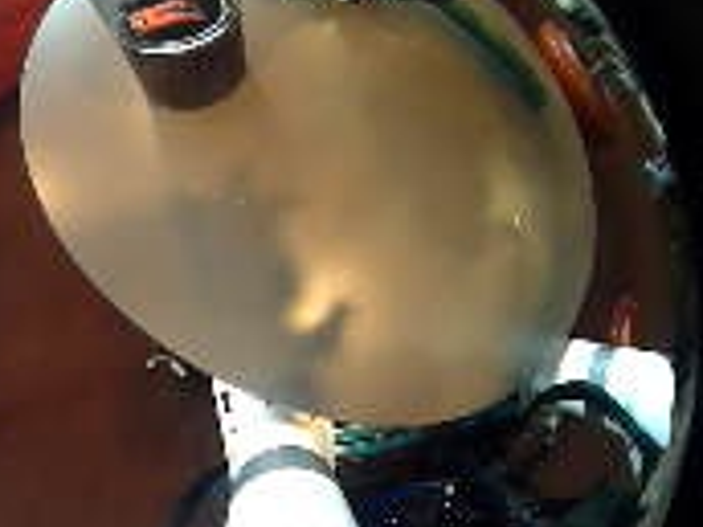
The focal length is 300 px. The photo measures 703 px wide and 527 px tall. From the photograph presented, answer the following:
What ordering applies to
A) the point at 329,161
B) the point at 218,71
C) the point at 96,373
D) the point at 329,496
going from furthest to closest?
1. the point at 96,373
2. the point at 329,161
3. the point at 218,71
4. the point at 329,496

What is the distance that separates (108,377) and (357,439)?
1.074 metres

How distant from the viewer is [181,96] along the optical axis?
10.43 inches

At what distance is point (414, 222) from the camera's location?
0.353 metres

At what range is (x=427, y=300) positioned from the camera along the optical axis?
13.69 inches

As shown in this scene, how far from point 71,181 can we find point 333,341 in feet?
1.082

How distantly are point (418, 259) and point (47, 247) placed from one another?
4.505 ft

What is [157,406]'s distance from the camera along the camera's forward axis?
3.084 ft

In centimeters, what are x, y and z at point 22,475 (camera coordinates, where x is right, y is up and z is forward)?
(-137.0, -101.9, 60.4)

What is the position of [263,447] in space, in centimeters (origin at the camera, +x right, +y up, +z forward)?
(-6.3, -16.4, 24.5)

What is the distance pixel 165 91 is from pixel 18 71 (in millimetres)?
1543

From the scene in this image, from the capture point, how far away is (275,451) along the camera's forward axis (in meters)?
0.232

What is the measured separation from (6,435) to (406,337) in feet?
5.569

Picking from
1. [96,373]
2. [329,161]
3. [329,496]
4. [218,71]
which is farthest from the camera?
[96,373]

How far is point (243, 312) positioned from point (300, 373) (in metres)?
0.083

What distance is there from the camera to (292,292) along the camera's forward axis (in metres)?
0.301

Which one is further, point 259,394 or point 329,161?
point 329,161

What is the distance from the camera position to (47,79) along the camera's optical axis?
239mm

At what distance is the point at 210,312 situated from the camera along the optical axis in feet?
0.891

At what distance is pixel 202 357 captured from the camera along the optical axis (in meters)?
0.263

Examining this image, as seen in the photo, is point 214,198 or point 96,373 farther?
point 96,373

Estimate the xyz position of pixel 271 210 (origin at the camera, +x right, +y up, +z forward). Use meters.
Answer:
(-0.073, 0.053, 0.304)

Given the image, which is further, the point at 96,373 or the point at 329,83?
the point at 96,373
